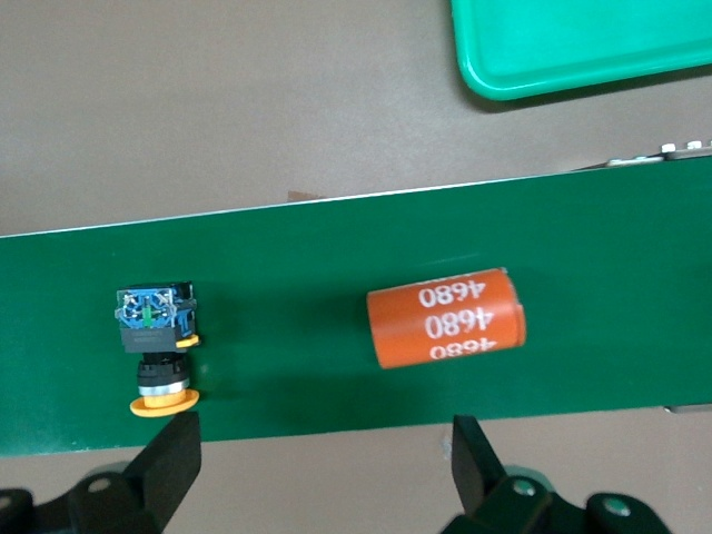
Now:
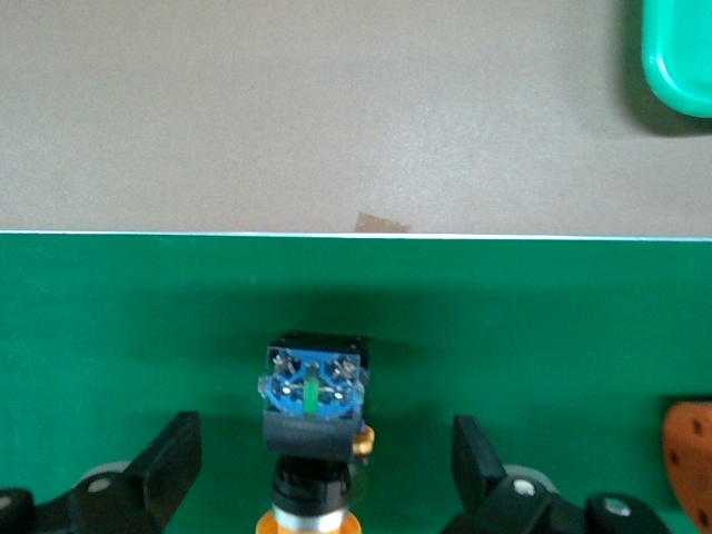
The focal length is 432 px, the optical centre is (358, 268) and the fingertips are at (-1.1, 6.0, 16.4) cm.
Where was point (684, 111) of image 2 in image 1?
[490, 97]
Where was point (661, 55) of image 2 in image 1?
[469, 61]
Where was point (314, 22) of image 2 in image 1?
[237, 57]
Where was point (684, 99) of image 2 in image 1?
[488, 89]
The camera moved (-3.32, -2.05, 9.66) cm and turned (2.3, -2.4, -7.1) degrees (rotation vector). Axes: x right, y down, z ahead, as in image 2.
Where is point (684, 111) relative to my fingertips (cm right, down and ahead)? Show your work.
In image 1: (490, 97)
Lens distortion: small
Without the rotation = (490, 97) rotated by (-2.3, 2.4, 7.1) degrees = (527, 133)
Parallax in x = 527 - 684 = -157 px
Pixels from centre = 527 - 358 = 169 px
Depth = (focal length × move right - pixels from centre × move ahead) / parallax = (432 × (-3.32) - 169 × 9.66) / (-157) = (-1434.24 - 1632.54) / (-157) = -3066.78 / (-157) = 19.5 cm
Right of the camera ≈ 14.9 cm
Down from the camera ≈ -7.2 cm
From the fingertips = (right, down, depth) - fingertips = (14.9, -7.2, 19.5) - (-1.1, 6.0, 16.4) = (16.0, -13.2, 3.1) cm
Between the fingers? no
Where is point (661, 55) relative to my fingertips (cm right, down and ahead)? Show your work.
In image 1: (469, 61)
Lens distortion: small
Without the rotation = (469, 61) rotated by (-2.3, 2.4, 7.1) degrees = (510, 96)
Parallax in x = 510 - 661 = -151 px
Pixels from centre = 510 - 358 = 152 px
Depth = (focal length × move right - pixels from centre × move ahead) / parallax = (432 × (-3.32) - 152 × 9.66) / (-151) = (-1434.24 - 1468.32) / (-151) = -2902.56 / (-151) = 19.2 cm
Right of the camera ≈ 13.6 cm
Down from the camera ≈ -9.6 cm
From the fingertips = (right, down, depth) - fingertips = (13.6, -9.6, 19.2) - (-1.1, 6.0, 16.4) = (14.7, -15.6, 2.8) cm
Between the fingers? no
